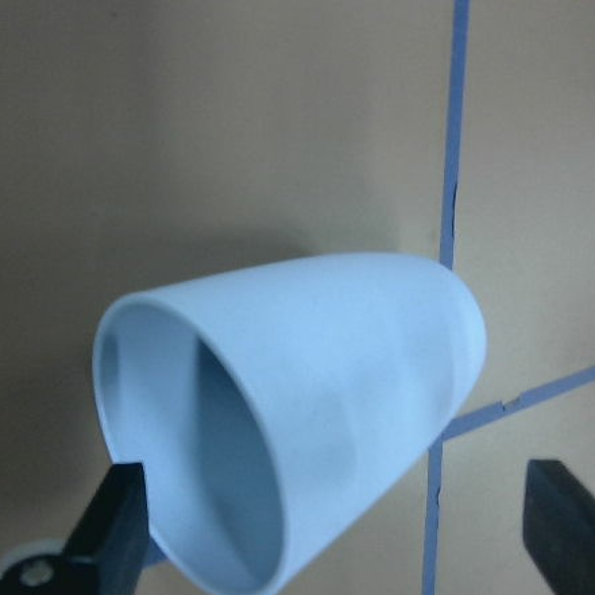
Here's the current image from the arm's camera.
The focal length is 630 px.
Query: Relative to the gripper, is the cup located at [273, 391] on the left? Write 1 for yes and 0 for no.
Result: 1
